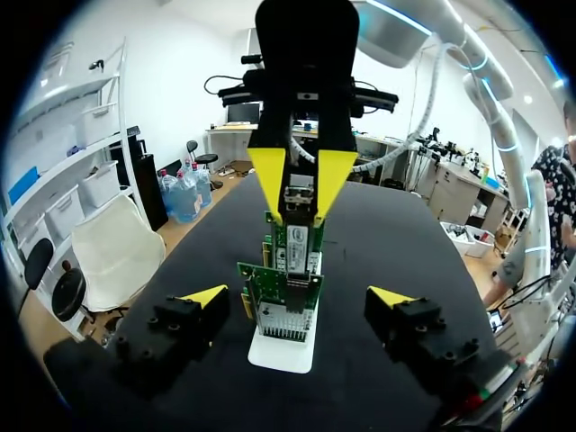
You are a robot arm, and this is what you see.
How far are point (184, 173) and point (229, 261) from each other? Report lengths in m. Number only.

1.773

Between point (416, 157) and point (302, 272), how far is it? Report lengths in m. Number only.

2.776

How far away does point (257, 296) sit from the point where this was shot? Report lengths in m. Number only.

0.150

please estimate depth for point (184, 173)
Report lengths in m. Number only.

1.665

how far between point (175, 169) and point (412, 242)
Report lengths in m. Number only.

2.525

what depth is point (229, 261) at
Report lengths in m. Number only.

0.330

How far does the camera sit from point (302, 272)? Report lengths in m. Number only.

0.125

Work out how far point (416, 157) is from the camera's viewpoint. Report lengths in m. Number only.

2.156

